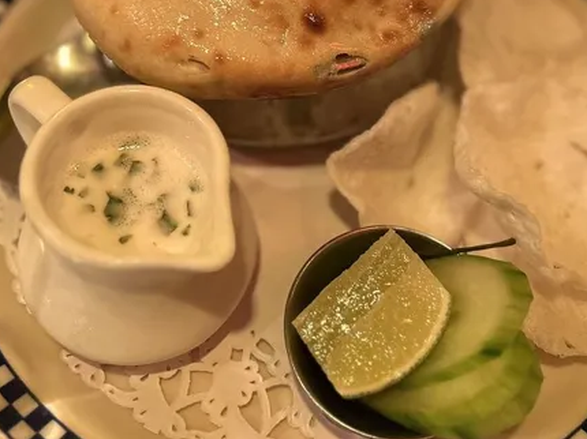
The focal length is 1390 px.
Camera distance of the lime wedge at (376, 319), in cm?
It's 41 cm away.
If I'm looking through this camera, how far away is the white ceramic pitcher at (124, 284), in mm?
I'd say 403 mm.
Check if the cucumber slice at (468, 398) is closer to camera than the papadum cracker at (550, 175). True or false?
True.
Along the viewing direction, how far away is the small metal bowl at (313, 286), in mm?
The depth is 433 mm.
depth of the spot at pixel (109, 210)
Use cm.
The depth is 41 cm.
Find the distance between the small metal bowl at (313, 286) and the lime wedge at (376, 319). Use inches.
1 in or so.
